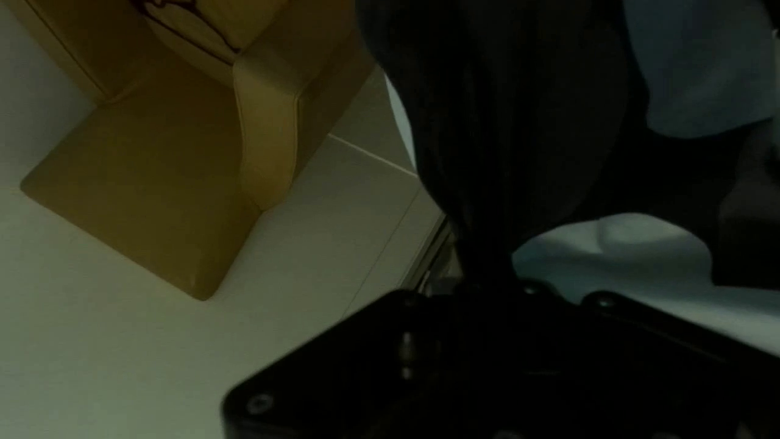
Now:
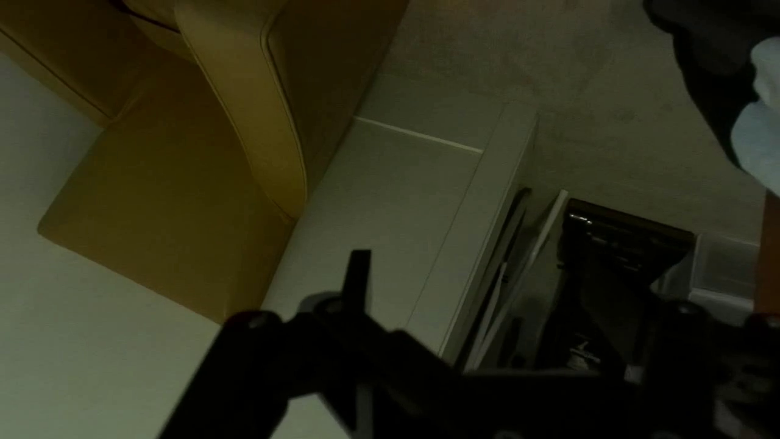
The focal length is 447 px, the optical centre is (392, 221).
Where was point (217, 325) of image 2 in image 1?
[181, 292]
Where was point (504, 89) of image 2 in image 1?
hidden
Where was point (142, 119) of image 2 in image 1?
[139, 105]
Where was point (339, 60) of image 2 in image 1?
[332, 104]
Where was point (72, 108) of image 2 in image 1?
[71, 82]
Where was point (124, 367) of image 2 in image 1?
[89, 320]
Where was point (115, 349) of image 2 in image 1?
[81, 303]
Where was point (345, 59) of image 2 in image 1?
[336, 103]
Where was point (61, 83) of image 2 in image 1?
[76, 65]
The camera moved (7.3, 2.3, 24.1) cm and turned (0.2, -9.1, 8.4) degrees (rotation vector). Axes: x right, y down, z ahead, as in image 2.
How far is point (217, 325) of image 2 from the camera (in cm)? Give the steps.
Same point in image 1: (181, 292)
Lens distortion: small
With the camera's turn undone = (181, 292) rotated by (-0.2, 9.1, -8.4) degrees = (274, 313)
Parallax in x = 274 - 217 = 57 px
Pixels from centre = 274 - 392 = -118 px
Depth = (focal length * move right - pixels from centre * move ahead) / parallax = (447 * 7.3 - (-118) * 24.1) / 57 = (3263.1 - (-2843.8)) / 57 = 6106.9 / 57 = 107.1 cm
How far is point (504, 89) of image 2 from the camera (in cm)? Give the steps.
Same point in image 1: hidden, so can't triangulate
Depth ~ 124.1 cm
